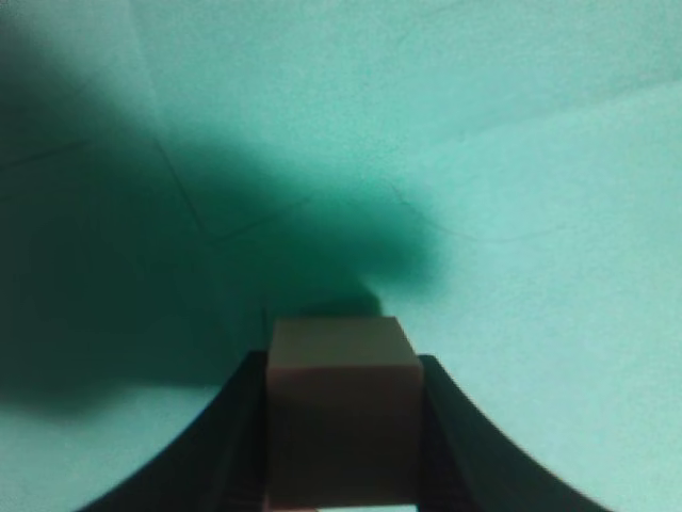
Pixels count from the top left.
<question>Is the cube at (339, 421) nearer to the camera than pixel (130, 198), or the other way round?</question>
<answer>The cube at (339, 421).</answer>
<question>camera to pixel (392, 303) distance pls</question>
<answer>13.5 centimetres.</answer>
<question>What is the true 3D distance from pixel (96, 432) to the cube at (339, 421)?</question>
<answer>7.2 centimetres.</answer>
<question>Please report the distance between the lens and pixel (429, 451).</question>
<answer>9.3 centimetres.</answer>
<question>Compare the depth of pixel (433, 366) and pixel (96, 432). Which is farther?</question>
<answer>Pixel (96, 432).</answer>
